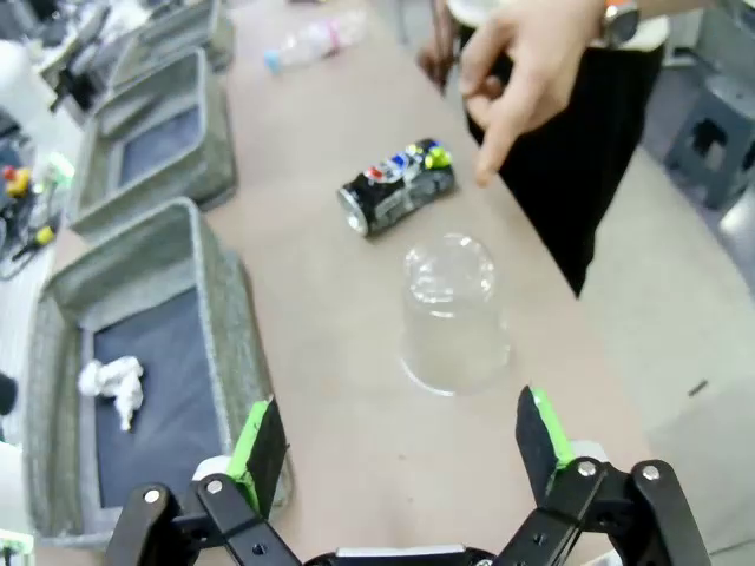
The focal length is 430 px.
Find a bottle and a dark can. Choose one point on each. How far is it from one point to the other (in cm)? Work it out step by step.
Bottle: pixel (323, 38), depth ≈ 59.3 cm
Dark can: pixel (409, 179), depth ≈ 39.6 cm
Offset across the image ≈ 31.4 cm
Depth offset = 59.3 - 39.6 = 19.7 cm
Straight-line distance = sqrt(offset across the image^2 + depth offset^2) = sqrt(31.4^2 + 19.7^2) = 37.1 cm
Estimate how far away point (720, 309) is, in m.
1.153
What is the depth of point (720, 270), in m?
1.222
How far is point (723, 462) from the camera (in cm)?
90.5
